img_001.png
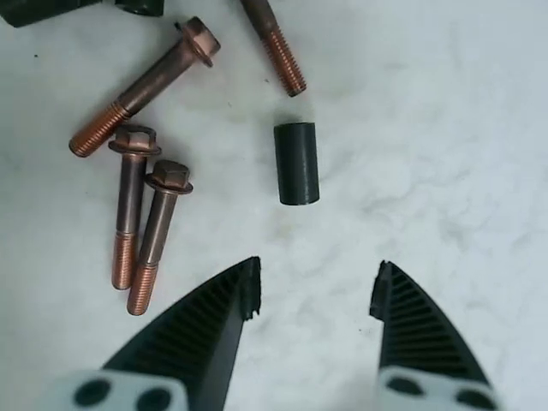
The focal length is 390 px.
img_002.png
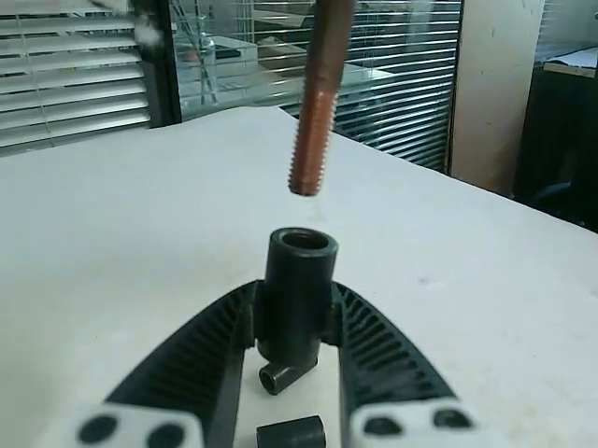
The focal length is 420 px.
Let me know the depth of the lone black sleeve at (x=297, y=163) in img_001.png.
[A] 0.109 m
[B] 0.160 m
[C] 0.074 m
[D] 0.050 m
[B]
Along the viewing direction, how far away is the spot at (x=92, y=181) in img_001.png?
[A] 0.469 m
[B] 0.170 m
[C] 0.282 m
[B]
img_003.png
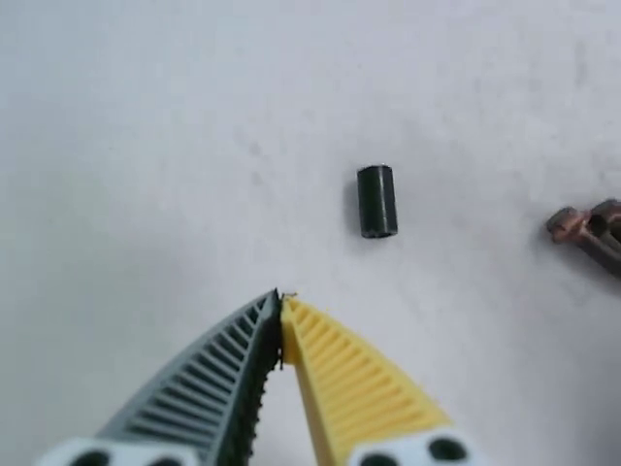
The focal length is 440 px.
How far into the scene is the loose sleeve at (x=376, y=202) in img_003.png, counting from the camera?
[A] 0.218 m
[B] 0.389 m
[A]
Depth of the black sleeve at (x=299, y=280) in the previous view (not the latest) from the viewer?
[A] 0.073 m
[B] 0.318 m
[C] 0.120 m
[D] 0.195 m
[C]
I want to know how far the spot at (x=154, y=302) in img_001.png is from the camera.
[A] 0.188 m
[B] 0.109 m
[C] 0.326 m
[A]
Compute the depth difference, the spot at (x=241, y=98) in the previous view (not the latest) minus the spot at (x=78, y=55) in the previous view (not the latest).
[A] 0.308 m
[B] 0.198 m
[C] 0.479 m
[A]
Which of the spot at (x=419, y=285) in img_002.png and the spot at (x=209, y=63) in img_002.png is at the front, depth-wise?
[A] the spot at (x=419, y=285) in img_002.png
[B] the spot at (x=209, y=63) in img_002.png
[A]
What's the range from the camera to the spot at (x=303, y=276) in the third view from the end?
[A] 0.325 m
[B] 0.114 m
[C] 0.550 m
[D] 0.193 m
[D]
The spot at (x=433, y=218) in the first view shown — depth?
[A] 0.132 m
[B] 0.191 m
[B]
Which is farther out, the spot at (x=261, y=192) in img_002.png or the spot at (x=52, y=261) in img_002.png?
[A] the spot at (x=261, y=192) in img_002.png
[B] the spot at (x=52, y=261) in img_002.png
[A]
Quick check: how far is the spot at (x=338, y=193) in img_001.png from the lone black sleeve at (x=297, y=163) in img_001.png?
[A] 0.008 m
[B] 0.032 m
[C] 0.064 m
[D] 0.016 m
[B]
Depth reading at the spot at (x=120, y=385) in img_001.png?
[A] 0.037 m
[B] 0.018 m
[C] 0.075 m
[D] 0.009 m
[C]
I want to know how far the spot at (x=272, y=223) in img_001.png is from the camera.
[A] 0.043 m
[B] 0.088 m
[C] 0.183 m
[C]
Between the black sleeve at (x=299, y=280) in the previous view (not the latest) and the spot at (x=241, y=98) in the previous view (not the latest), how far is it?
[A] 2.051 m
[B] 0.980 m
[B]
